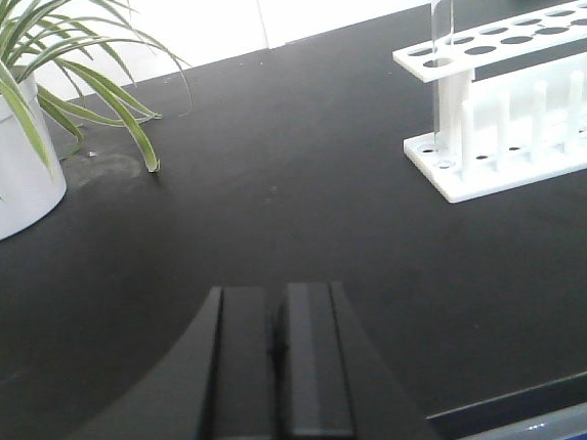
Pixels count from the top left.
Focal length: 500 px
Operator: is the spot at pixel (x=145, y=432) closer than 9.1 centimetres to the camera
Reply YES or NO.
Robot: YES.
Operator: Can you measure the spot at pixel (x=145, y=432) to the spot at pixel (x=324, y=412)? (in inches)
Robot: 1.1 inches.
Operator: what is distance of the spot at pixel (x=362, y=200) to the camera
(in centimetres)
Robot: 42.1 centimetres.
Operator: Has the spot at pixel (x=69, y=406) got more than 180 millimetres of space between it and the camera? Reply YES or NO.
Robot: YES.
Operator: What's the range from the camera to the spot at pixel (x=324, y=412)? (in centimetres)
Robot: 8.2 centimetres.
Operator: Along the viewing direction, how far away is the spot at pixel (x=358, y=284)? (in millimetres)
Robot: 340 millimetres.
